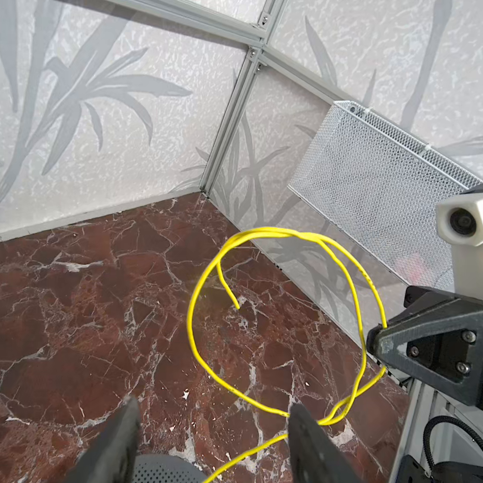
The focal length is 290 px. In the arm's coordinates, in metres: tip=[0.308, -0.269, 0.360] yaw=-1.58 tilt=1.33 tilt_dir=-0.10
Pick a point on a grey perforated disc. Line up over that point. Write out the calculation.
Grey perforated disc: pixel (167, 477)
Spot straight below the gripper: below the picture
Error right in the picture ≈ 0.053 m
Error up in the picture ≈ 0.052 m
Picture right, in the arm's axes = (cos(yaw), sin(yaw)) = (cos(-1.58), sin(-1.58)) = (-0.009, -1.000)
Picture up, in the arm's axes = (-sin(yaw), cos(yaw)) = (1.000, -0.009)
Move = error right · picture right + error up · picture up = 0.053 · (-0.009, -1.000) + 0.052 · (1.000, -0.009) = (0.052, -0.053) m
New position = tip + move = (0.308, -0.269) + (0.052, -0.053) = (0.360, -0.322) m
Length of the move = √(0.052² + (-0.053)²) = 0.074 m
Lined up before the move (within 0.02 m)? 0.074 ≥ 0.02, so no
